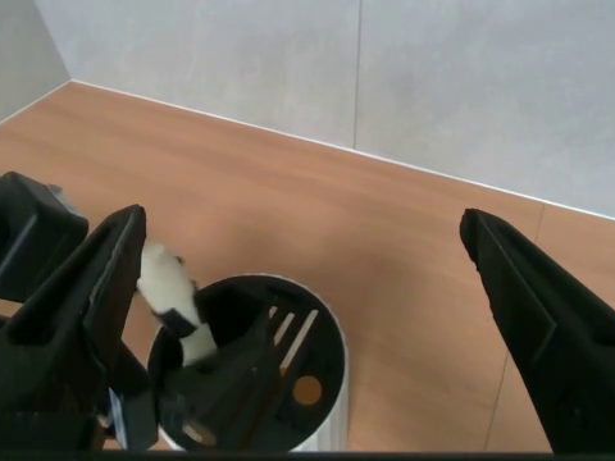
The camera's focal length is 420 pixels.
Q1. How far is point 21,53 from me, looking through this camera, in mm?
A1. The camera is 924 mm from point 21,53.

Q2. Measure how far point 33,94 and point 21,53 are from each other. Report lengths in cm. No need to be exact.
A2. Approximately 10 cm.

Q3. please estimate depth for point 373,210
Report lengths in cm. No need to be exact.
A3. 71 cm from the camera.

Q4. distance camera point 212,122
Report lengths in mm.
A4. The camera is 894 mm from point 212,122.

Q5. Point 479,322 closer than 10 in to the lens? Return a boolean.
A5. False

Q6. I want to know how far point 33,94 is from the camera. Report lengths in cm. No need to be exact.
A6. That's 98 cm.

